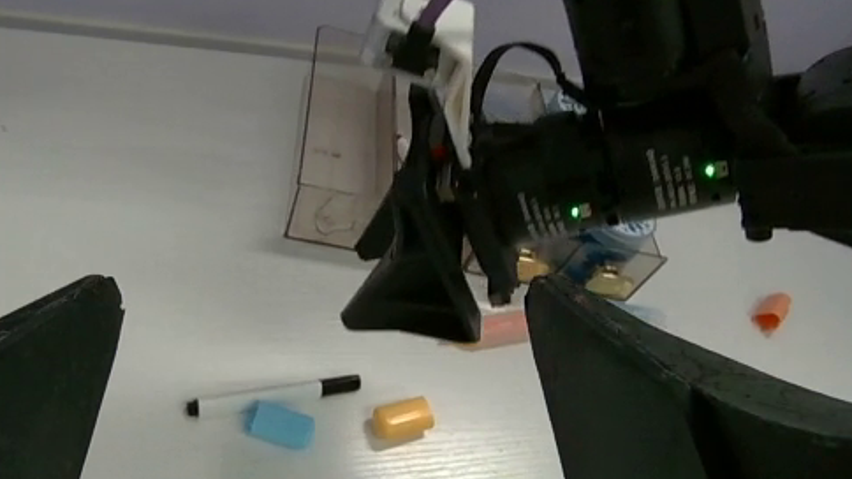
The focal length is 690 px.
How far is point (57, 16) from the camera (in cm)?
68.8
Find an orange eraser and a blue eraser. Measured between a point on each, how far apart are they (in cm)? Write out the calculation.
Orange eraser: pixel (771, 312), depth ~ 64.0 cm
Blue eraser: pixel (275, 423), depth ~ 44.8 cm
Gap across the image ~ 44.7 cm
Depth gap = 64.0 - 44.8 = 19.2 cm
Distance = sqrt(gap across the image**2 + depth gap**2) = sqrt(44.7**2 + 19.2**2) = 48.6 cm
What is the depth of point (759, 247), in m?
0.722
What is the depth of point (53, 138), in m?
0.572
